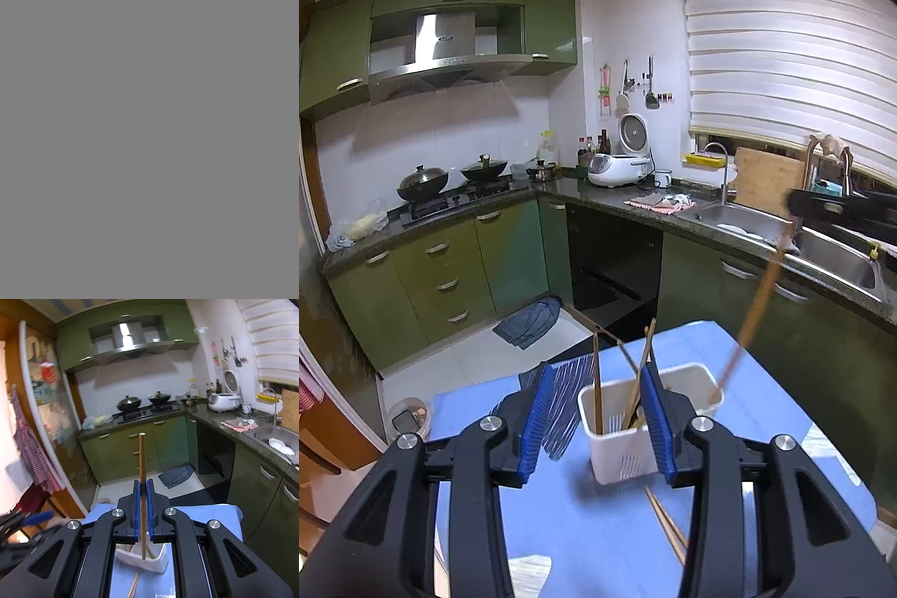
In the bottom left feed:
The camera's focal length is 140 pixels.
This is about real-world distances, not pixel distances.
Prompt: How far off is pixel (196, 345) from pixel (162, 557)? A rough figure will do. Say it as you would aloud.
Response: Two hundred twelve centimetres

Prompt: How much extra depth does pixel (196, 345) have over pixel (39, 498)? A rough figure will do. Say it as you would aloud.
Response: Forty centimetres

Prompt: From the camera, how far is pixel (75, 466)? A rough figure will do. Say it as you would aloud.
Response: One hundred thirty-five centimetres

Prompt: Give the 3D distance separating pixel (180, 462) and pixel (162, 467). A rough figure will do. Say it as you would aloud.
Response: Twenty-four centimetres

Prompt: Tell me how far it is between pixel (32, 501) and pixel (39, 498). A rough figure will do. Say it as you would aloud.
Response: Thirteen centimetres

Prompt: Out of pixel (32, 501) and pixel (162, 557), which is closer in?
Response: Pixel (162, 557)

Prompt: What's the range from the camera to pixel (180, 462)? A rough figure will do. Say it as you would aloud.
Response: One hundred eighty-seven centimetres

